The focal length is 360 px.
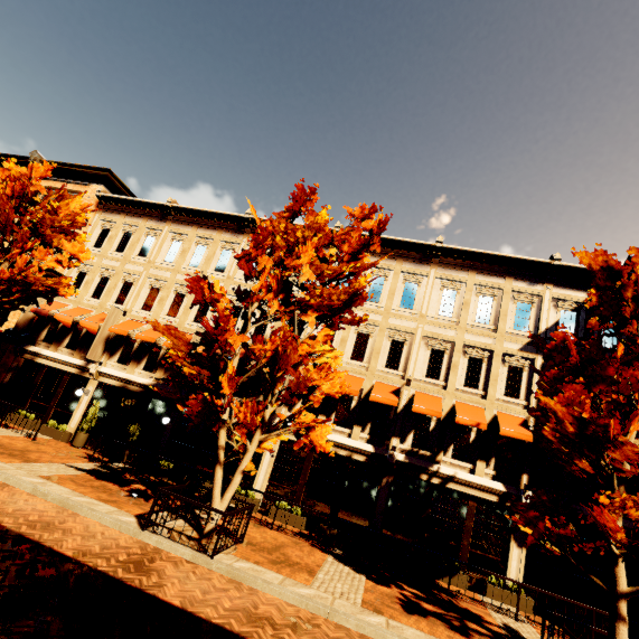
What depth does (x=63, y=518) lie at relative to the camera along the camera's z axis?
8540 millimetres

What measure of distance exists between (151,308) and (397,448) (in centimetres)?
1437

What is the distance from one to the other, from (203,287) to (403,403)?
933cm

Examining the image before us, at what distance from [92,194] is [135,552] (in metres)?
21.7

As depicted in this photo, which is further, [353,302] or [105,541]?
[353,302]

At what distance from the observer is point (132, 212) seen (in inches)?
861

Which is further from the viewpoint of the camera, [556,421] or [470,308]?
[470,308]

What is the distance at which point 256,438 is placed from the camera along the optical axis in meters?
10.2

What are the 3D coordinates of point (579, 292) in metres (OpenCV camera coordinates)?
(11.39, -1.16, 15.54)

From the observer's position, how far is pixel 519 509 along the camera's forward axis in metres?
8.45

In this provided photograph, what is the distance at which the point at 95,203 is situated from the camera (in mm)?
22378

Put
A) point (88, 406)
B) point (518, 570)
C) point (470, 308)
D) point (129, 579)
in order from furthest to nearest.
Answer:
point (88, 406) → point (470, 308) → point (518, 570) → point (129, 579)

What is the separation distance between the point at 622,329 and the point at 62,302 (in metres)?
25.0

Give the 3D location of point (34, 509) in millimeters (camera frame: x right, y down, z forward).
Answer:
(-6875, 4599, 8578)

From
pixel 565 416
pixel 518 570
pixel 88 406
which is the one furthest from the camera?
pixel 88 406

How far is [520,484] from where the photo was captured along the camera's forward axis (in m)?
13.2

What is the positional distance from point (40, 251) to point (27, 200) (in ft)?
5.97

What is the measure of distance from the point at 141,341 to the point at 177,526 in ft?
36.2

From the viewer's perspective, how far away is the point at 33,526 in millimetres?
7702

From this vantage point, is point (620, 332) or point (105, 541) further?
point (620, 332)

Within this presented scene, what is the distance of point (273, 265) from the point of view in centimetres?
1228

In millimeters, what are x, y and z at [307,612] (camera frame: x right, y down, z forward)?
(-254, 6233, 7352)

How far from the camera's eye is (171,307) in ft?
62.8
